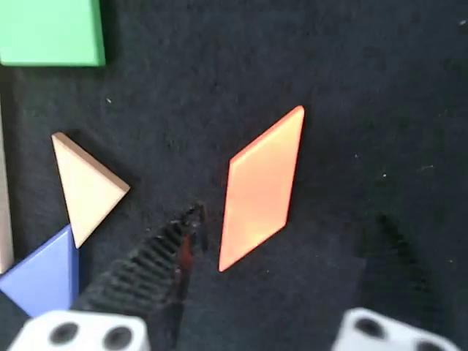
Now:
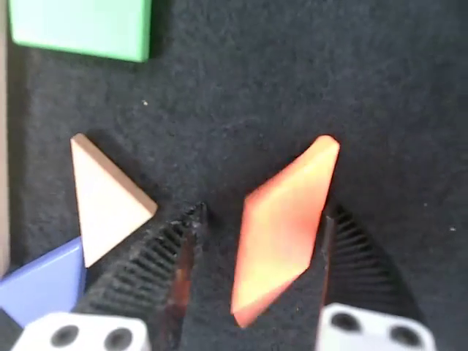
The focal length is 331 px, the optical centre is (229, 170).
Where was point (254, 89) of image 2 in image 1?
[194, 76]
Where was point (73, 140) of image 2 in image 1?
[53, 136]
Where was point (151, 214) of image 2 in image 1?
[124, 193]
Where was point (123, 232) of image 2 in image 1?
[102, 210]
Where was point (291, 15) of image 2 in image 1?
[211, 14]
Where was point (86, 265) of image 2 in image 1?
[77, 246]
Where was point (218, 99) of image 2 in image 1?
[167, 89]
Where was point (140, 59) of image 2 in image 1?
[97, 63]
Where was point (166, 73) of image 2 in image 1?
[122, 73]
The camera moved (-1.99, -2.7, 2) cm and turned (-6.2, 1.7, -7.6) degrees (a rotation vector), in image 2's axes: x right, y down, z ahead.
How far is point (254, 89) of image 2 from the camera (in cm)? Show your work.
Same point in image 1: (194, 76)
Lens distortion: small
Without the rotation = (194, 76) rotated by (6.2, -1.7, 7.6) degrees = (198, 31)
Parallax in y = 31 - 89 = -58 px
Pixels from centre = 31 - 170 = -139 px
Depth = (focal length · move down - pixels from centre · move ahead) / parallax = (331 · (-2.7) - (-139) · 2) / (-58) = (-893.7 - (-278)) / (-58) = -615.7 / (-58) = 10.6 cm
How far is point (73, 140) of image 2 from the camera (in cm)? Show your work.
Same point in image 1: (53, 136)
Lens distortion: small
Without the rotation = (53, 136) rotated by (6.2, -1.7, 7.6) degrees = (45, 74)
Parallax in y = 74 - 140 = -66 px
Pixels from centre = 74 - 170 = -96 px
Depth = (focal length · move down - pixels from centre · move ahead) / parallax = (331 · (-2.7) - (-96) · 2) / (-66) = (-893.7 - (-192)) / (-66) = -701.7 / (-66) = 10.6 cm
